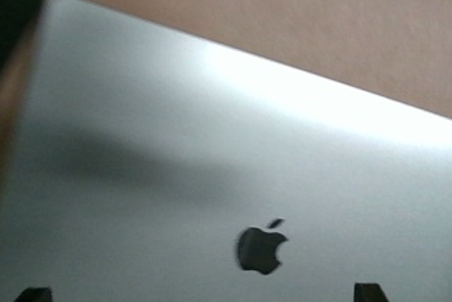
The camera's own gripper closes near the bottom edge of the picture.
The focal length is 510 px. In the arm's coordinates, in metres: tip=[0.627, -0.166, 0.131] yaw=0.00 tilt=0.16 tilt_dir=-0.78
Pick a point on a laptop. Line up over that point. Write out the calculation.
Laptop: pixel (203, 194)
Where the gripper would land: (194, 164)
Gap right in the image ≈ 0.005 m
Gap up in the image ≈ -0.018 m
Image right, in the arm's axes = (cos(yaw), sin(yaw)) = (cos(0.00), sin(0.00)) = (1.000, 0.000)
Image up, in the arm's axes = (-sin(yaw), cos(yaw)) = (0.000, 1.000)
Move = gap right × image right + gap up × image up = 0.005 × (1.000, 0.000) + (-0.018) × (0.000, 1.000) = (0.005, -0.018) m
New position = tip + move = (0.627, -0.166) + (0.005, -0.018) = (0.632, -0.184) m
Length of the move = √(0.005² + (-0.018)²) = 0.019 m
Lined up before moving (within 0.02 m)? 0.019 < 0.02, so yes
